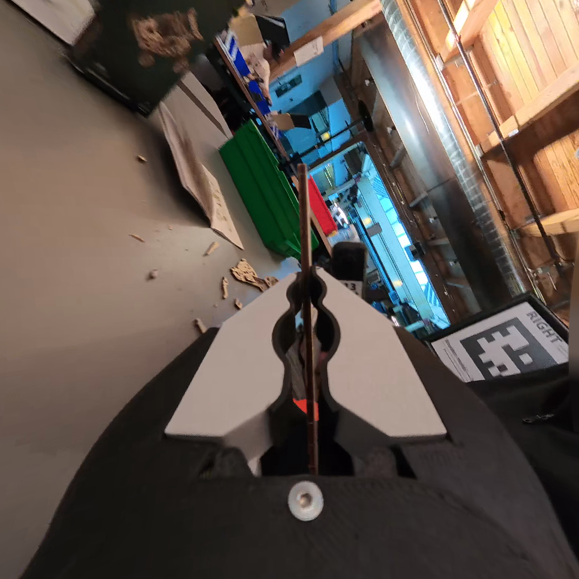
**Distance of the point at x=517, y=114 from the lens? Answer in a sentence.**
The point at x=517, y=114 is at a depth of 293.3 cm.

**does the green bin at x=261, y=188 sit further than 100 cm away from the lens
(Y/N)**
N

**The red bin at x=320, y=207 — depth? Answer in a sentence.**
The red bin at x=320, y=207 lies at roughly 209.0 cm from the camera.

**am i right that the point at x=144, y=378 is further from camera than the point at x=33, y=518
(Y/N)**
Y

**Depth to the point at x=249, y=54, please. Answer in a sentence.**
In this image, the depth of the point at x=249, y=54 is roughly 305.0 cm.

